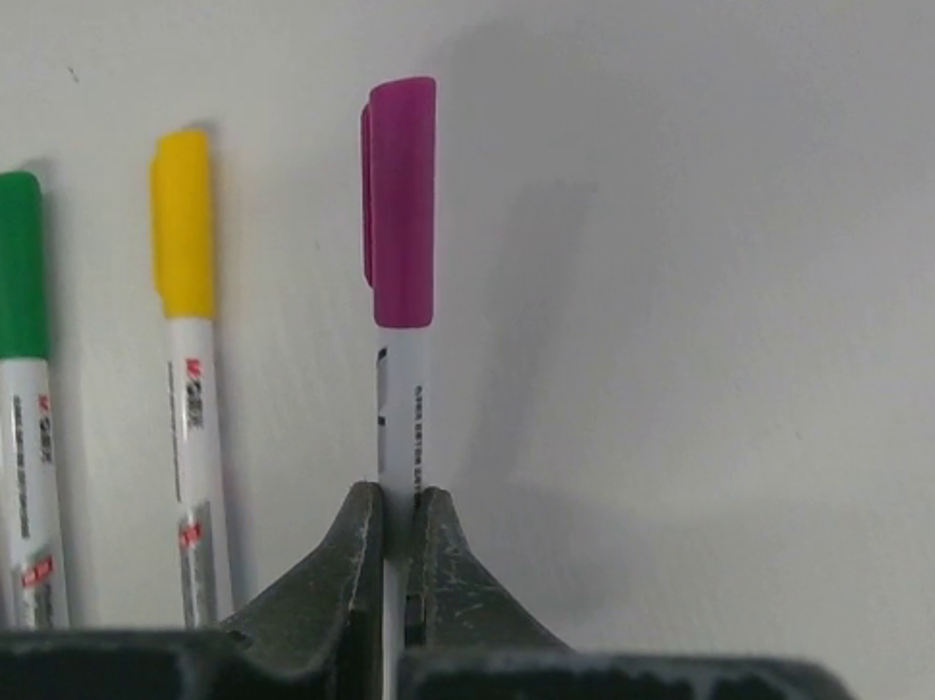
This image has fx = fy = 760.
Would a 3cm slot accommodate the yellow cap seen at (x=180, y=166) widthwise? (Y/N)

Y.

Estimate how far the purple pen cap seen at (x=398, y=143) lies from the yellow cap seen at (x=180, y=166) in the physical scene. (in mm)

67mm.

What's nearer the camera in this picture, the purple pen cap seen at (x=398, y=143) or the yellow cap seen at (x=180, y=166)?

The purple pen cap.

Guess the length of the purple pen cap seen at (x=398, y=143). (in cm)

4.0cm.

